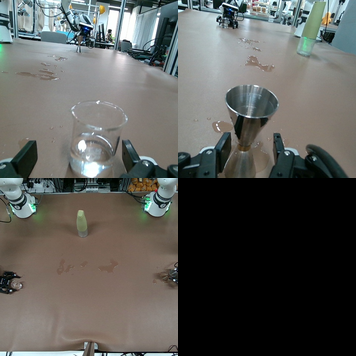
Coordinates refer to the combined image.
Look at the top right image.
| Gripper-view vertical move to the grey shiny stemmed cup located at 250,111 | Up |
